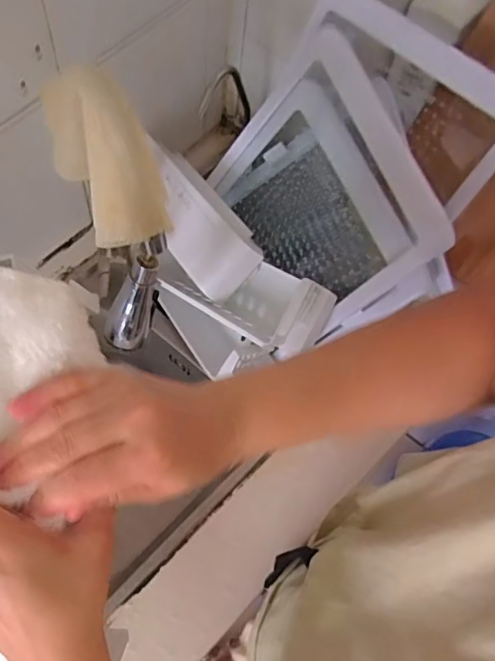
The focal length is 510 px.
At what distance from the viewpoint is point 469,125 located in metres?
0.651

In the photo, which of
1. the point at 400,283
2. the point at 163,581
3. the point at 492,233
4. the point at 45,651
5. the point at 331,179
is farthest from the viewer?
the point at 492,233

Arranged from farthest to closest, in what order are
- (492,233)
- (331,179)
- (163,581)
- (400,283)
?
(492,233)
(331,179)
(400,283)
(163,581)

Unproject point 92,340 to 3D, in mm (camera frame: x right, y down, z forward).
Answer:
(-90, 8, 291)

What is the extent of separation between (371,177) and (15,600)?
57.8 centimetres

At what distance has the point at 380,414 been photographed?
35.7 centimetres

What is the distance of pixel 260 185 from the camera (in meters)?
0.740

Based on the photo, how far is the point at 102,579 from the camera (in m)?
0.245

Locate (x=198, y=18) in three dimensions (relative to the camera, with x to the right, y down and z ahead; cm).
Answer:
(-7.8, -39.7, 80.2)

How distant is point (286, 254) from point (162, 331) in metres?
0.197

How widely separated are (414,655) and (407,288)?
438 millimetres

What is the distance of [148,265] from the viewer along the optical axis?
1.571 ft

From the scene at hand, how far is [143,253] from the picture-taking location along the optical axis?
1.554 feet

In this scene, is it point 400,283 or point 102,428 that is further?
point 400,283

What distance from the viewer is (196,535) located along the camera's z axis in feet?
1.911

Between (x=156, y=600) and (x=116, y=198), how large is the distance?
427 millimetres

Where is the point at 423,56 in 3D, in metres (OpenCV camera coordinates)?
(0.175, -0.271, 0.665)

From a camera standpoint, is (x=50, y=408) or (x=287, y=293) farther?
(x=287, y=293)

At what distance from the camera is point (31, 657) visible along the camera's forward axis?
21.3 cm

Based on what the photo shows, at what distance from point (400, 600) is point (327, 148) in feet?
1.769

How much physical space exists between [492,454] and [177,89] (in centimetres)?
75.1

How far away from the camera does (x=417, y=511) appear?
0.326 metres

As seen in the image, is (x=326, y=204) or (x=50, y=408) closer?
(x=50, y=408)
